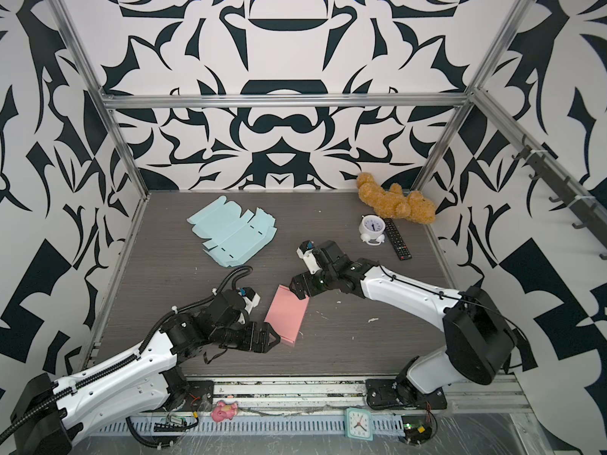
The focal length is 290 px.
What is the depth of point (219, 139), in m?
1.100
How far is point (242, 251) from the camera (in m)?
1.032
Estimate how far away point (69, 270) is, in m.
0.817
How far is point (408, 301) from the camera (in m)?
0.538
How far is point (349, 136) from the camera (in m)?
1.100
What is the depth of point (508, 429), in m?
0.721
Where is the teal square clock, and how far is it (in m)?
(359, 421), 0.701 m
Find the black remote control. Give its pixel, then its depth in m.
(403, 253), 1.038 m
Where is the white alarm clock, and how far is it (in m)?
(372, 226), 1.090 m
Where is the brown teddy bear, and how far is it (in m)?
(393, 202), 1.088 m
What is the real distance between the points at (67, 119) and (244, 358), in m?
0.848
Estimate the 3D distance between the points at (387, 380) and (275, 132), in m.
0.866
